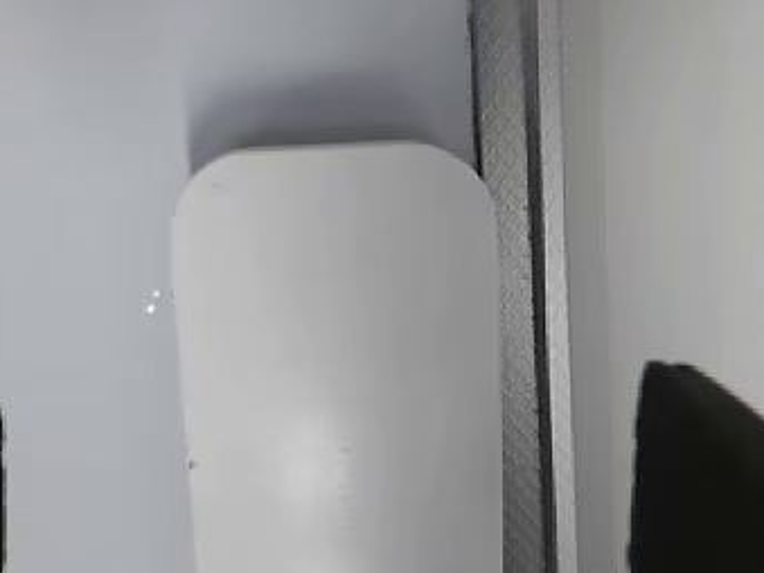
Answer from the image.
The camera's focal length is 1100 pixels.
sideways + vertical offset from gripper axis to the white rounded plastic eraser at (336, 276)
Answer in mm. 6 mm to the right; 27 mm down
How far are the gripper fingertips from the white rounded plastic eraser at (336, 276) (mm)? 94 mm
